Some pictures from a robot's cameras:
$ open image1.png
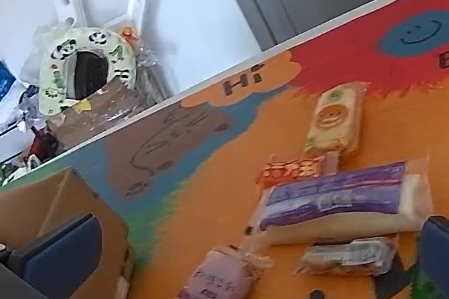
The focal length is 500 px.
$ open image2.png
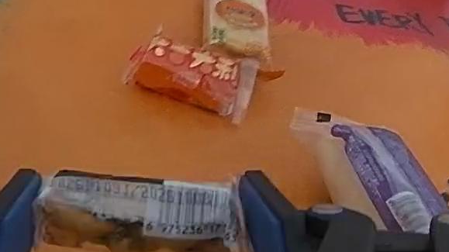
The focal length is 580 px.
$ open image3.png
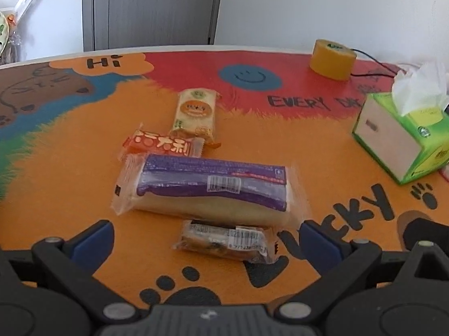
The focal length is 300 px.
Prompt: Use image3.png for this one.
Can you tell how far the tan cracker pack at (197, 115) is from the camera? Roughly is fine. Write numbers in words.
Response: Twenty-eight centimetres

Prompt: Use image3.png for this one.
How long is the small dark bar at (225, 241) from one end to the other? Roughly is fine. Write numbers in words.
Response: Six centimetres

